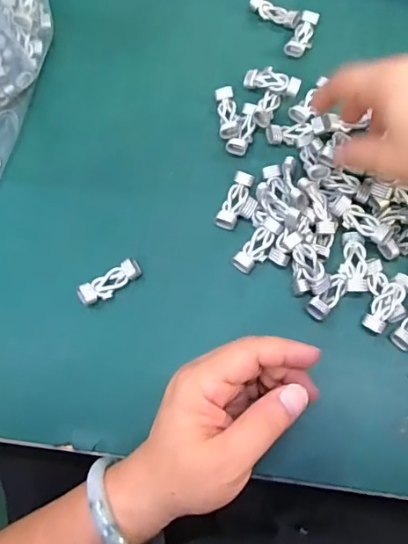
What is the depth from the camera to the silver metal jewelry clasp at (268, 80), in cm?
39.3
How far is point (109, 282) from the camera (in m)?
0.344
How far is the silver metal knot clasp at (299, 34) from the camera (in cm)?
41.4
